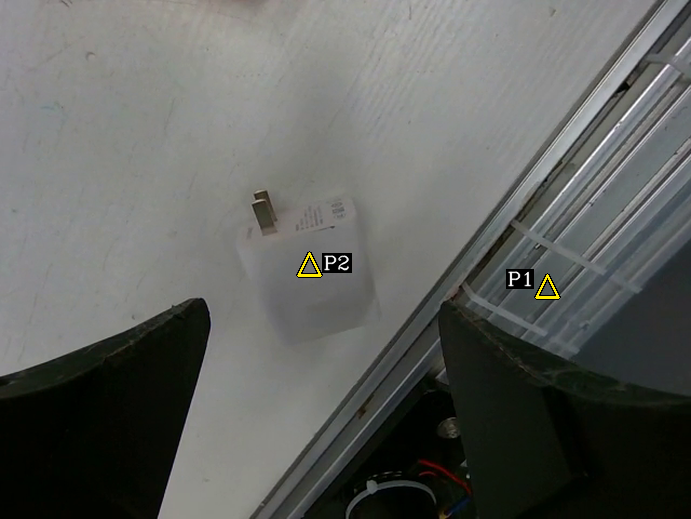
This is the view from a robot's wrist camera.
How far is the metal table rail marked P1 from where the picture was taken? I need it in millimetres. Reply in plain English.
Looking through the camera, the metal table rail marked P1 is about 247 millimeters away.
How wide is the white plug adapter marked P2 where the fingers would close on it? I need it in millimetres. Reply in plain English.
To fit around the white plug adapter marked P2, the fingers should spread 52 millimeters.
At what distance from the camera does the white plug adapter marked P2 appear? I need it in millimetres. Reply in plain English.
Seen from the camera, the white plug adapter marked P2 lies at a depth of 184 millimeters.
